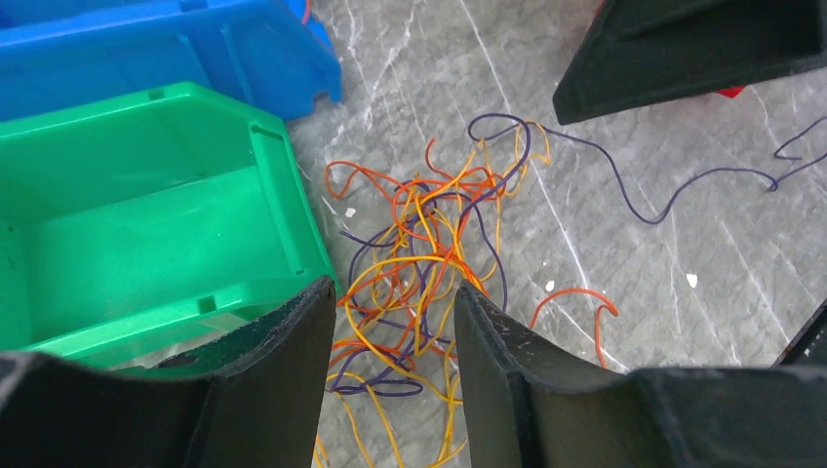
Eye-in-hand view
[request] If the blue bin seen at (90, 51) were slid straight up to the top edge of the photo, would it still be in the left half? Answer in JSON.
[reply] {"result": "yes"}
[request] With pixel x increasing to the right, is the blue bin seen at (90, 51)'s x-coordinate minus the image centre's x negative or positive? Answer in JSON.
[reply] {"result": "negative"}
